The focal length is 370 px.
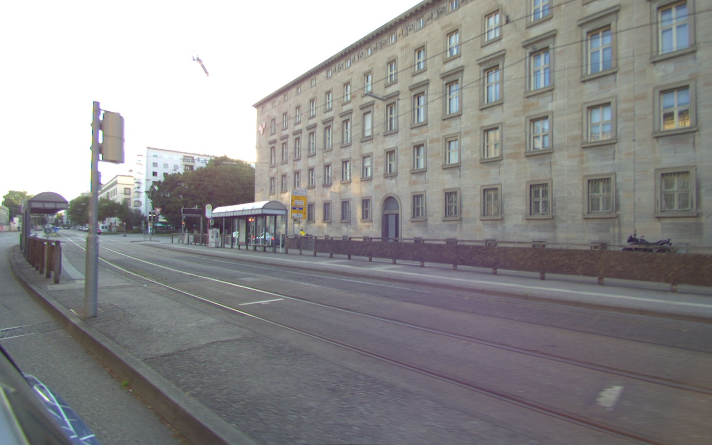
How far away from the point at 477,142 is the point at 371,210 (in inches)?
485

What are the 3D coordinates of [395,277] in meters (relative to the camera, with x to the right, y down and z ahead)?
(1.36, 1.64, 11.11)

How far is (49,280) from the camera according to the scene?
9735mm

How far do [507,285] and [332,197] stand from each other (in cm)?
3254

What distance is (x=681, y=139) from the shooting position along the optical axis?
18.4 metres

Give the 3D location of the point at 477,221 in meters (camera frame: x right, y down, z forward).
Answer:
(9.30, 0.05, 27.08)

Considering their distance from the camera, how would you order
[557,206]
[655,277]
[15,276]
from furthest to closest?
[557,206]
[15,276]
[655,277]

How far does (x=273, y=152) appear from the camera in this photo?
5335cm

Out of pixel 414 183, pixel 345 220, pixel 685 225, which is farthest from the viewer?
pixel 345 220

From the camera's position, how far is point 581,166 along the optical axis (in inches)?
862

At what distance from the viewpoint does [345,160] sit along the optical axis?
3930cm

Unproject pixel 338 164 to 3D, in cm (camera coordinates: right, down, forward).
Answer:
(-126, -606, 4031)

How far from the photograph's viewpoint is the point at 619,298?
759 centimetres

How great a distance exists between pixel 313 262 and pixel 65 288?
368 inches

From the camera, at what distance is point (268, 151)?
53375 mm

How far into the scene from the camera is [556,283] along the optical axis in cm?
983

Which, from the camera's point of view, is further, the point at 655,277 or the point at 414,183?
the point at 414,183

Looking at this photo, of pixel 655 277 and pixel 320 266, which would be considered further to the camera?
pixel 320 266

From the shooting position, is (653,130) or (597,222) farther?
(597,222)

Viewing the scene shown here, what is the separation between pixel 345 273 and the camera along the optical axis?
1238 centimetres

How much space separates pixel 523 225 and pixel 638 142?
751 centimetres

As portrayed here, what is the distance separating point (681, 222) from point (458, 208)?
1294 centimetres

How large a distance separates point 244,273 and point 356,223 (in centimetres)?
2476
